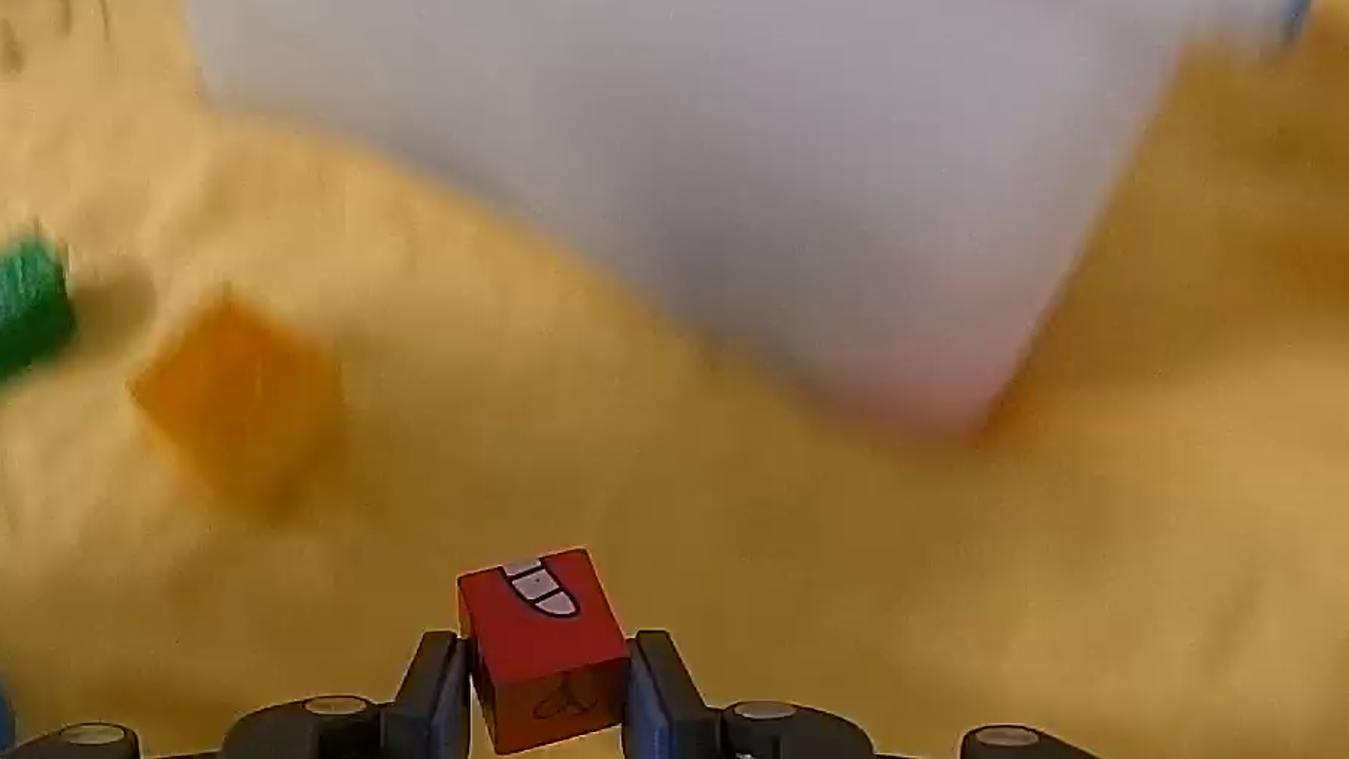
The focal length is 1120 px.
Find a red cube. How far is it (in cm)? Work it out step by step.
Location: (544, 646)
Endpoints: (525, 561), (570, 738)
Size in pixels = sqrt((570 - 525)^2 + (738 - 561)^2) = 183 px
Actual size ≈ 2.2 cm
Depth = focal length * actual size / size in pixels = 1120 * 2.2 / 183 = 13.5 cm
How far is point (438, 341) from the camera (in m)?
0.243
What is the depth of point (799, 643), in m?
0.201
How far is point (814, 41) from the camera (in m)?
0.180
